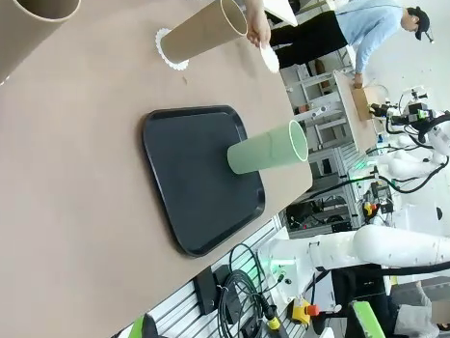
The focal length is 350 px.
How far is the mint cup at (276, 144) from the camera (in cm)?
74.3
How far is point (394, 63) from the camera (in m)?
4.32
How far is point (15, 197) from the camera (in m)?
0.36
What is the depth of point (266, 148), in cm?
69.8
